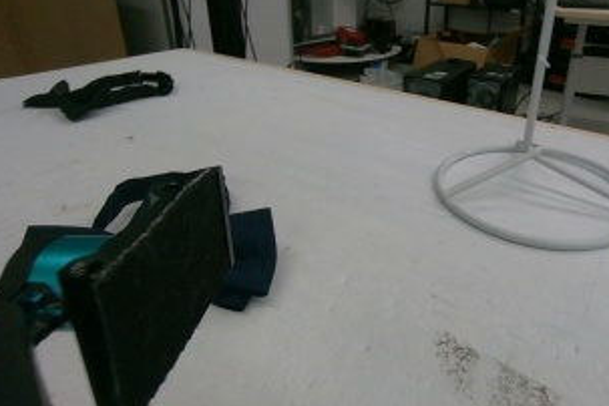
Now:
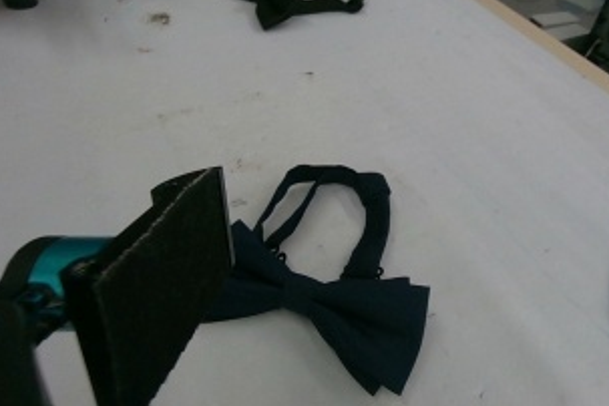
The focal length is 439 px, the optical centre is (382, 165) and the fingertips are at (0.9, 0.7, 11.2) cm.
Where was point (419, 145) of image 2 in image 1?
[248, 155]
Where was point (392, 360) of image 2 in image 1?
[254, 273]
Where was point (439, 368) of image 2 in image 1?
[304, 276]
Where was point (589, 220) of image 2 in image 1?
[407, 161]
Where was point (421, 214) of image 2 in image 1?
[260, 193]
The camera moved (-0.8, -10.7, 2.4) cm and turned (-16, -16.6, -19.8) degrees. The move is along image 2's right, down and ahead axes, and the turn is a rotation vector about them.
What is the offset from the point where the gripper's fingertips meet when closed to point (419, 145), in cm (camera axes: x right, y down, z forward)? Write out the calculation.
In image 1: (248, 155)
Lens distortion: small
Corrected for the turn = (248, 155) rotated by (16, 16.6, 19.8) degrees = (407, 8)
Parallax in y = 8 - 145 = -137 px
Pixels from centre = 8 - 165 = -157 px
Depth = (focal length * move down - pixels from centre * move ahead) / parallax = (439 * (-10.7) - (-157) * 2.4) / (-137) = (-4697.3 - (-376.8)) / (-137) = -4320.5 / (-137) = 31.5 cm
Right of the camera = (x - centre x) * depth / focal length = (419 - 382) * 31.5 / 439 = 2.7 cm
Down from the camera = (y - centre y) * depth / focal length = (145 - 165) * 31.5 / 439 = -1.4 cm
From the fingertips = (right, down, depth) - fingertips = (2.7, -1.4, 31.5) - (0.9, 0.7, 11.2) = (1.8, -2.1, 20.3) cm
Is that point where the fingertips would close? no
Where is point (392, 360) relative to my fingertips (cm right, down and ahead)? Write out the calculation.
In image 1: (254, 273)
Lens distortion: small
Corrected for the turn = (254, 273) rotated by (16, 16.6, 19.8) degrees = (378, 123)
Parallax in y = 123 - 360 = -237 px
Pixels from centre = 123 - 165 = -42 px
Depth = (focal length * move down - pixels from centre * move ahead) / parallax = (439 * (-10.7) - (-42) * 2.4) / (-237) = (-4697.3 - (-100.8)) / (-237) = -4596.5 / (-237) = 19.4 cm
Right of the camera = (x - centre x) * depth / focal length = (392 - 382) * 19.4 / 439 = 0.4 cm
Down from the camera = (y - centre y) * depth / focal length = (360 - 165) * 19.4 / 439 = 8.6 cm
From the fingertips = (right, down, depth) - fingertips = (0.4, 8.6, 19.4) - (0.9, 0.7, 11.2) = (-0.5, 7.9, 8.2) cm
Is that point where the fingertips would close? no
